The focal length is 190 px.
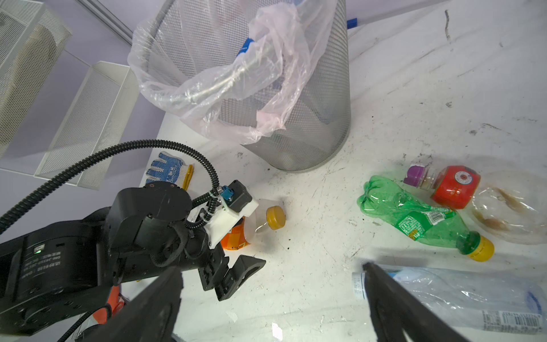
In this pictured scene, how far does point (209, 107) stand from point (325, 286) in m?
0.316

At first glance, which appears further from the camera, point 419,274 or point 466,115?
point 466,115

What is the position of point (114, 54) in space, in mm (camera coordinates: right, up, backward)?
(-513, 341, -630)

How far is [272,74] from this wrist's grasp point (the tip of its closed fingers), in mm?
124

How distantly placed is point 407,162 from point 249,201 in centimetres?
26.9

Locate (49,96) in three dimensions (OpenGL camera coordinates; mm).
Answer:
(-577, 168, -502)

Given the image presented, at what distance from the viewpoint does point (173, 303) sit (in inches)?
3.47

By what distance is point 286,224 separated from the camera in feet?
1.255

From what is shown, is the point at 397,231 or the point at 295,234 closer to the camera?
the point at 397,231

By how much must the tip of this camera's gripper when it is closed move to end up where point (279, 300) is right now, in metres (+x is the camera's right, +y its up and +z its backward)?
(0.018, -0.175, -0.249)

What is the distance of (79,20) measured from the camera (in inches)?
21.81

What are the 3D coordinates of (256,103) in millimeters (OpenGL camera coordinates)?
(-13, 54, -177)

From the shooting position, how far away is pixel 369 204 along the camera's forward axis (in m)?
0.273

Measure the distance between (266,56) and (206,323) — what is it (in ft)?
1.546

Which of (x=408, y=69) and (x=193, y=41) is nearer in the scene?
(x=193, y=41)

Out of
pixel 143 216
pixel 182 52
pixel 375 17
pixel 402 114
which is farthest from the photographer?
pixel 375 17

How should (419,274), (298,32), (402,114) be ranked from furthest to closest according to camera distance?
1. (402,114)
2. (419,274)
3. (298,32)

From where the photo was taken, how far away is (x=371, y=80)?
0.399 metres

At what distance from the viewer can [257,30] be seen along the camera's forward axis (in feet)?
0.430

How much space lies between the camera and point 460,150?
296 millimetres

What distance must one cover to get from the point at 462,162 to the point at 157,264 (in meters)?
0.441

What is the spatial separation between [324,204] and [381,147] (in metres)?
0.141

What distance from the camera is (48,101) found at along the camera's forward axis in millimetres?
500

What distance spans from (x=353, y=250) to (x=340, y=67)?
263mm

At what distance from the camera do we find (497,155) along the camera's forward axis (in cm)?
27.5

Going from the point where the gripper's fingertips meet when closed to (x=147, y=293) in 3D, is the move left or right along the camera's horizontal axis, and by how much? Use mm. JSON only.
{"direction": "left", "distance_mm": 47}

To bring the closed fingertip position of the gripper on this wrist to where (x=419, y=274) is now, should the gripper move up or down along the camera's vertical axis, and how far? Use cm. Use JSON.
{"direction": "down", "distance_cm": 8.2}
